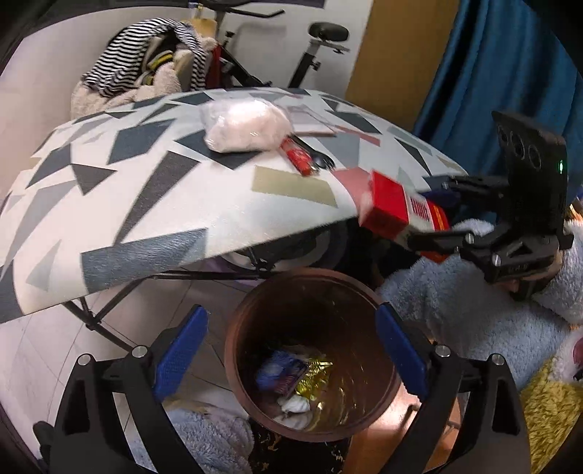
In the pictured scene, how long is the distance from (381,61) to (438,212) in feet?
2.436

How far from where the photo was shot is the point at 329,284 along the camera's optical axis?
35.9cm

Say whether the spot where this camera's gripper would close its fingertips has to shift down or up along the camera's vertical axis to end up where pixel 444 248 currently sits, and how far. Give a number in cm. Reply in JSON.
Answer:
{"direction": "up", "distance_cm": 3.0}

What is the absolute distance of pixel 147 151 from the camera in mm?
237

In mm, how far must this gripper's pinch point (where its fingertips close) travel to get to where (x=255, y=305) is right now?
205

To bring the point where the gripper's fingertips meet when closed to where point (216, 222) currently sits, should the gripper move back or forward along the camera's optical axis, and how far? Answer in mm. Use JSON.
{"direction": "forward", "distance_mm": 47}

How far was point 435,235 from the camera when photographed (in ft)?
0.460

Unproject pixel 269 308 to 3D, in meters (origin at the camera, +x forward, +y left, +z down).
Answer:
(0.378, 0.035, 0.115)

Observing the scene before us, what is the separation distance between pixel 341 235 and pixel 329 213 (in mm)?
433

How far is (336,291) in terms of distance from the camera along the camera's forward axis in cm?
37.0

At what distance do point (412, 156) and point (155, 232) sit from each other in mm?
448

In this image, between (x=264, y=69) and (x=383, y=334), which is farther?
(x=264, y=69)

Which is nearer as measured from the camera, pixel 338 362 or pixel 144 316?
pixel 338 362

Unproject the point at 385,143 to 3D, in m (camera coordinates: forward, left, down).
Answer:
(0.385, -0.190, -0.195)

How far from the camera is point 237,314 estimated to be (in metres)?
0.285

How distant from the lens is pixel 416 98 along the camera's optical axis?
603 millimetres

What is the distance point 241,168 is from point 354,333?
1.186ft

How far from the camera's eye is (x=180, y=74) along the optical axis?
1.728 feet

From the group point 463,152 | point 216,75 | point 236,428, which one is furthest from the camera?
point 216,75

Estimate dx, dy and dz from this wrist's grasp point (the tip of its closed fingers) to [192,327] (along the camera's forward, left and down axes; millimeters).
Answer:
(-36, 46, 6)

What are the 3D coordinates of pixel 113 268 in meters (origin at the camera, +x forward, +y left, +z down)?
(0.133, 0.136, 0.020)

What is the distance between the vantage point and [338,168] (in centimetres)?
27.0

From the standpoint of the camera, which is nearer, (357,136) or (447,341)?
(447,341)

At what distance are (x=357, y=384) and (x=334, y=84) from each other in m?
1.455

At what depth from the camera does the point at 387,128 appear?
1.576 ft

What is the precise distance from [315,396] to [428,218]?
45.9 cm

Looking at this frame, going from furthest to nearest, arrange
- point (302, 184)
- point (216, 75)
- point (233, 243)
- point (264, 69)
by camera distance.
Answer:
1. point (264, 69)
2. point (216, 75)
3. point (302, 184)
4. point (233, 243)
